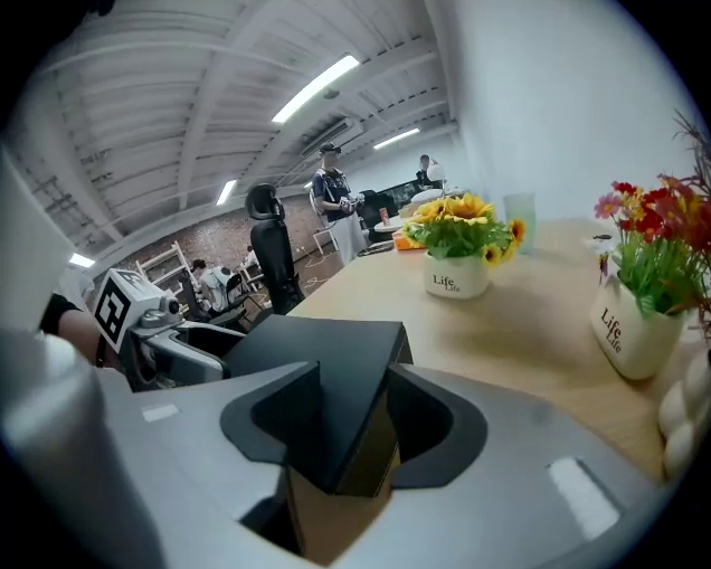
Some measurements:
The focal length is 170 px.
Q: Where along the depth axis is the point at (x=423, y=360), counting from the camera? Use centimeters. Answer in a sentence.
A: Seen from the camera, the point at (x=423, y=360) lies at a depth of 19.8 cm.
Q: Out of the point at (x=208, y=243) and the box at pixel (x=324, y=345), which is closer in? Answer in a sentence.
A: Of the point at (x=208, y=243) and the box at pixel (x=324, y=345), the shallower in depth is the box at pixel (x=324, y=345).
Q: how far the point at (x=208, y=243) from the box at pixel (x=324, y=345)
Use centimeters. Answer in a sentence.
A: The point at (x=208, y=243) and the box at pixel (x=324, y=345) are 542.1 cm apart.
